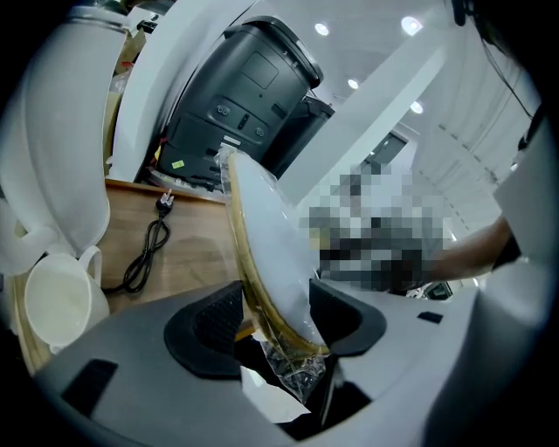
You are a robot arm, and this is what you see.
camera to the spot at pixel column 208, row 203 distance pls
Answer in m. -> about 0.294 m
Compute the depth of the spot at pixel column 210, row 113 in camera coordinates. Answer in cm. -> about 45.8 cm
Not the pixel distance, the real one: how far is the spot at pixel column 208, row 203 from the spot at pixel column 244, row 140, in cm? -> about 52.8 cm
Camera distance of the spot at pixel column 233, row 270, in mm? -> about 237 mm
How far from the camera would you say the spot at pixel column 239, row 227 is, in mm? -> about 105 mm
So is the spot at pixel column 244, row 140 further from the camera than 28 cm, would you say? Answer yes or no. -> yes
